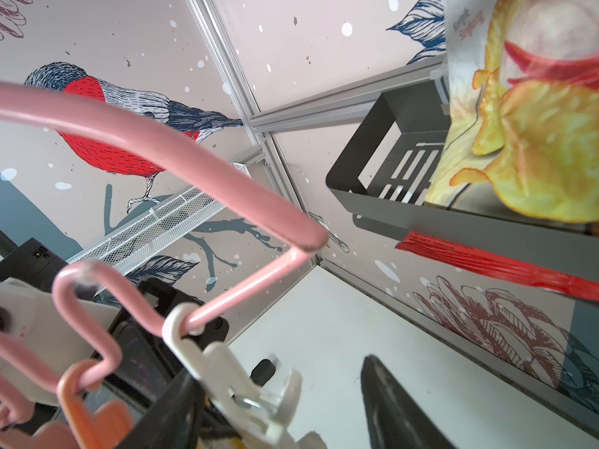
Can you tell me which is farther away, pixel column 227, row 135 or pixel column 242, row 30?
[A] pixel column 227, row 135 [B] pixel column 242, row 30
[A]
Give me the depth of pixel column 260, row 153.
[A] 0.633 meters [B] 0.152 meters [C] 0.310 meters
[A]
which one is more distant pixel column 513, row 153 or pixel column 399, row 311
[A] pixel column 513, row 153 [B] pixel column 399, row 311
[B]
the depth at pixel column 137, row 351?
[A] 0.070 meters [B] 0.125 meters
[B]
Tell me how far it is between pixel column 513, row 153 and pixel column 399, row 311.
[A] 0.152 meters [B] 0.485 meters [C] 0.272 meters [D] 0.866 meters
[B]
